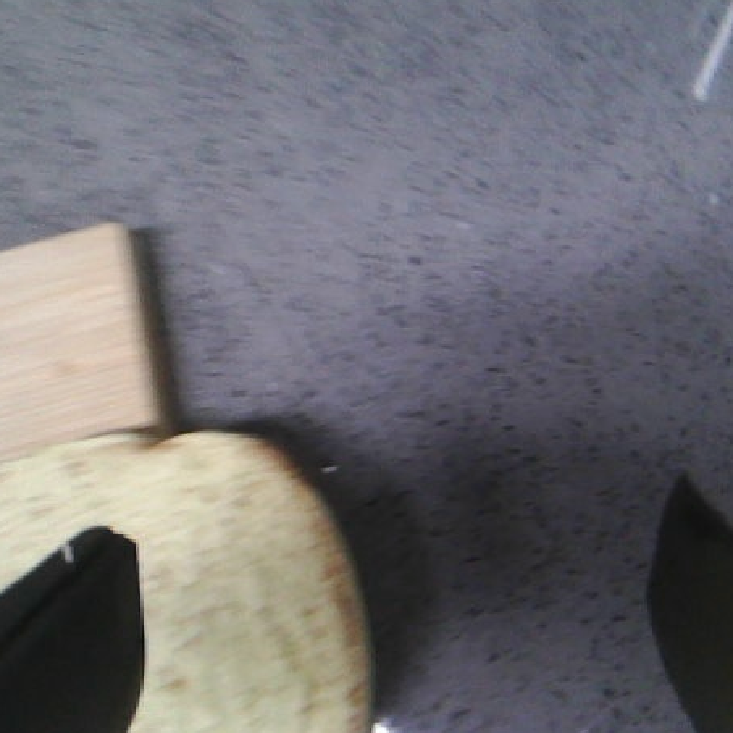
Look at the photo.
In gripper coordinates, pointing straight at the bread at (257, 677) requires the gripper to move down.
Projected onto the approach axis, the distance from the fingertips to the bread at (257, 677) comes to 6 cm.
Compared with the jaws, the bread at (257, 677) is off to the left.
